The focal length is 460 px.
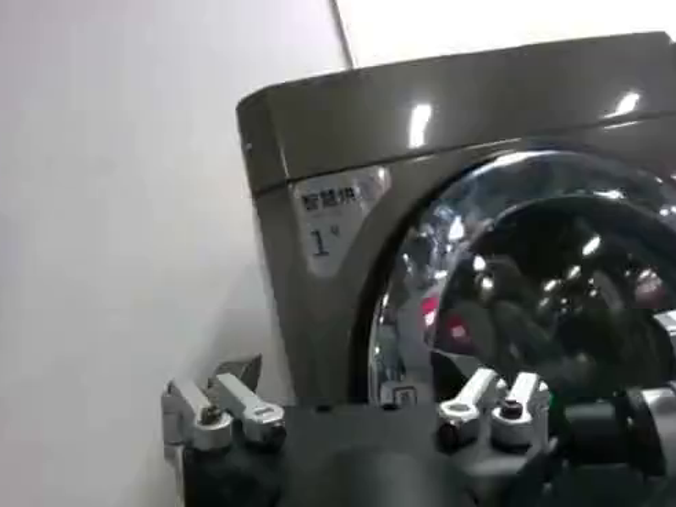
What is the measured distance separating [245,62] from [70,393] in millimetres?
948

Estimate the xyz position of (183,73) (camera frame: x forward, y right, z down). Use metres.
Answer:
(1.215, -0.418, -0.487)

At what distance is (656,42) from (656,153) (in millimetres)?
193

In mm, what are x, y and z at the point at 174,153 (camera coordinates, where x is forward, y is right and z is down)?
(1166, -426, -259)

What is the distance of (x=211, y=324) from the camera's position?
109.9cm

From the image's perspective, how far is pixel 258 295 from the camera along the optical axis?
113.1cm

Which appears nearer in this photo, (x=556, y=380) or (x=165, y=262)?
(x=556, y=380)

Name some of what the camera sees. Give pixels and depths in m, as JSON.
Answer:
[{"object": "door", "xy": [576, 277], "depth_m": 0.576}]

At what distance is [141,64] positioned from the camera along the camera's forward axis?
1201 millimetres

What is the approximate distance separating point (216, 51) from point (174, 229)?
0.517 meters

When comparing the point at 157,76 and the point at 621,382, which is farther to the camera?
the point at 157,76

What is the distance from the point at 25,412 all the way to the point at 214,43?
1035mm

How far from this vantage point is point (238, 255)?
1142mm

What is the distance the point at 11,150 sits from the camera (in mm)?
1097

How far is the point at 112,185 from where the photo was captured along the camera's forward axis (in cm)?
112.1

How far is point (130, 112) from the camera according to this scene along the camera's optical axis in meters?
1.168

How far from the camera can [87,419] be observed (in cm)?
100.0
